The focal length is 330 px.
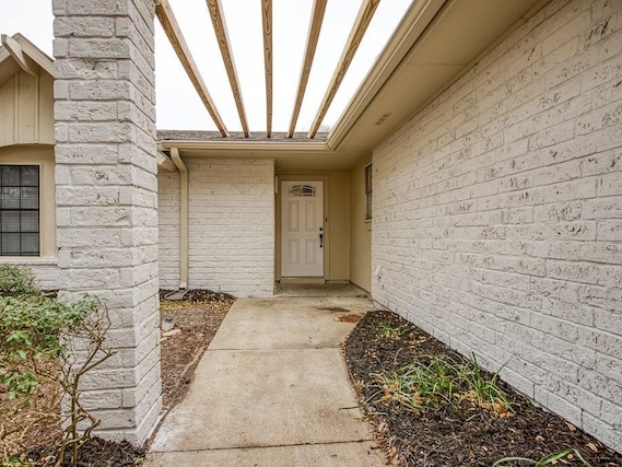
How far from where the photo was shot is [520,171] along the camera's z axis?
2088 mm

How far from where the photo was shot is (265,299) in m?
5.36

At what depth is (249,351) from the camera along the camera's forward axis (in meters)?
3.01

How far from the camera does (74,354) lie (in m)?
1.56

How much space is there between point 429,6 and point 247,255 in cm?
430

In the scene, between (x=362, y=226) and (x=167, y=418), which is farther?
(x=362, y=226)

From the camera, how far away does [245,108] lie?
12.1 feet

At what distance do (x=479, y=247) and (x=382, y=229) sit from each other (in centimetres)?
222

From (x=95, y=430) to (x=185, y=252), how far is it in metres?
3.93

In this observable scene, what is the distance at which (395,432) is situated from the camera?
1.78 meters

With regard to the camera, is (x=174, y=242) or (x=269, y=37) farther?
(x=174, y=242)

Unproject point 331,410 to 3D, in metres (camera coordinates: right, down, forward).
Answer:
(0.13, 1.12, 2.07)

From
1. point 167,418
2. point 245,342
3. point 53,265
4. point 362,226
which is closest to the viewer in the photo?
point 167,418

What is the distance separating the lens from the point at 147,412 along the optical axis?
174 cm

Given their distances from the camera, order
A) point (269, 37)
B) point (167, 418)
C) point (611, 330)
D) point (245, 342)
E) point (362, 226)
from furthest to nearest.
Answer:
point (362, 226)
point (245, 342)
point (269, 37)
point (167, 418)
point (611, 330)

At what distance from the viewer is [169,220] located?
541cm

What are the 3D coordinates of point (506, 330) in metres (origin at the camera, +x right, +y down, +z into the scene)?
(1.31, 0.65, 2.21)

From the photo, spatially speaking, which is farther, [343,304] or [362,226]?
[362,226]

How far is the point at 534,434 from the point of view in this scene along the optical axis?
1.68m

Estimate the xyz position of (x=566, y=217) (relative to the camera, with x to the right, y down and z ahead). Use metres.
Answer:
(1.38, -0.09, 1.77)

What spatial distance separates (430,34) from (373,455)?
2.53 metres

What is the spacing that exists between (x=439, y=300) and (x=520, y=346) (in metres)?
1.02

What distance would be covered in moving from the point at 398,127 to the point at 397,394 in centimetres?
308
